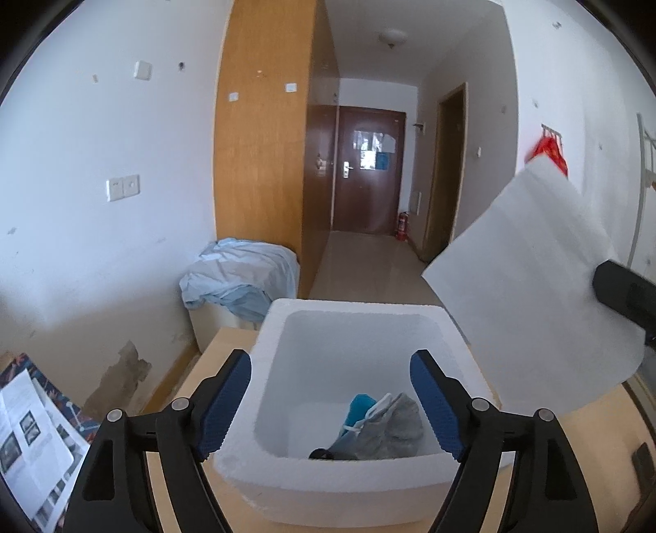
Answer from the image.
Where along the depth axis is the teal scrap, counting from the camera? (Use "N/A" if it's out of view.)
The depth is 19cm.

